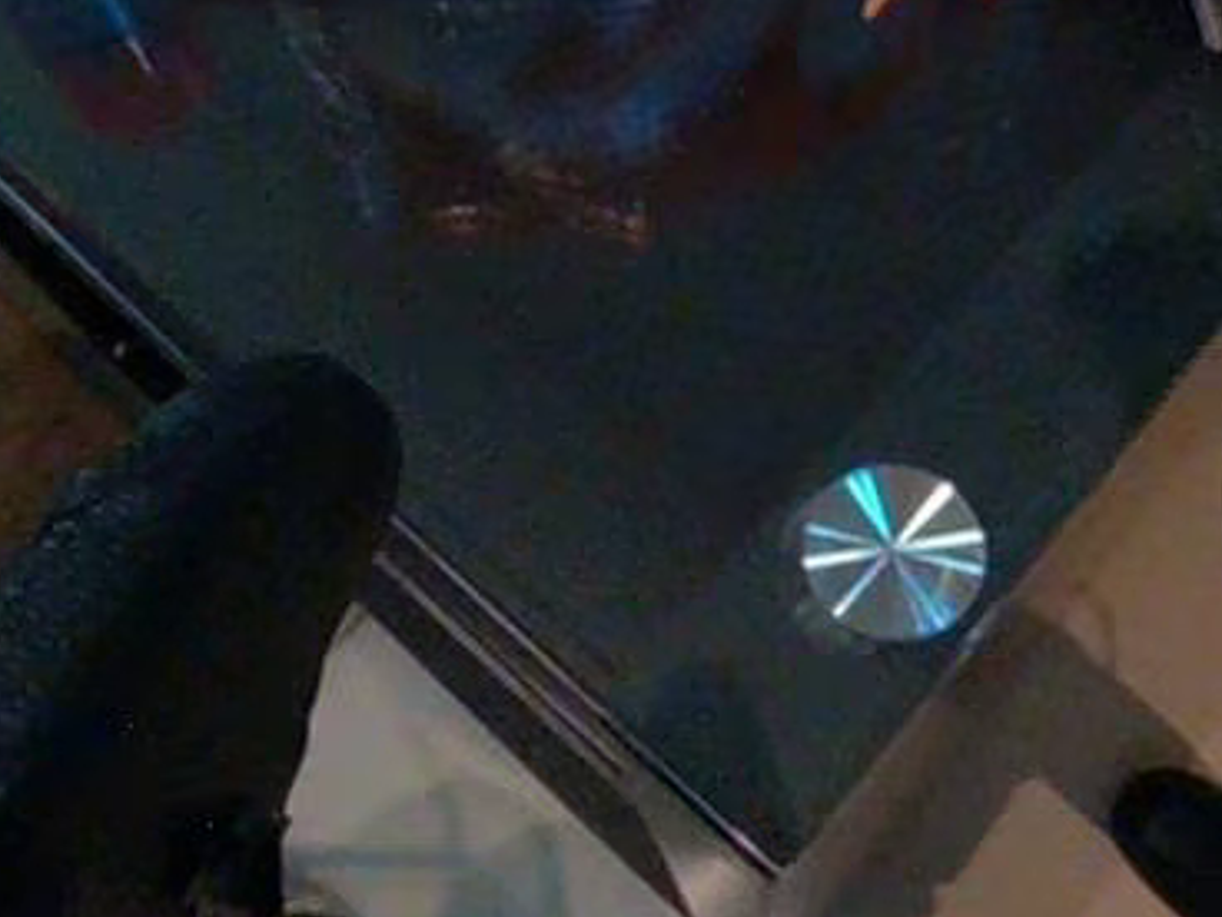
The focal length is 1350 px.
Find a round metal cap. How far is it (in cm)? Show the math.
Position in the image: (894, 543)
Endpoints: (798, 553), (987, 553)
Span in pixels = 987 - 798 = 189 px
Physical span: about 2.9 cm
Distance from the camera = focal length * physical span / span in pixels = 1350 * 2.9 / 189 = 20.7 cm
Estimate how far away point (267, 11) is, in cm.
26.7
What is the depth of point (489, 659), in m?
0.224
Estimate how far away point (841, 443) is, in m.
0.219
